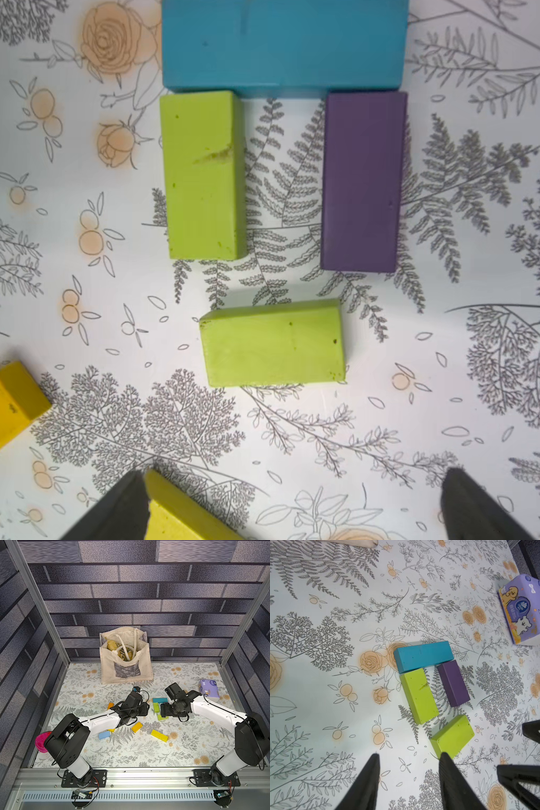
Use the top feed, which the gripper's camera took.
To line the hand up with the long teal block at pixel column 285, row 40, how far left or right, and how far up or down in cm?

0.3 centimetres left, 10.4 centimetres up

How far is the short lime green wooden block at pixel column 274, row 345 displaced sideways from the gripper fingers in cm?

0.7 centimetres left

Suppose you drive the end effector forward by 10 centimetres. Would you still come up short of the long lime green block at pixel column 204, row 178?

no

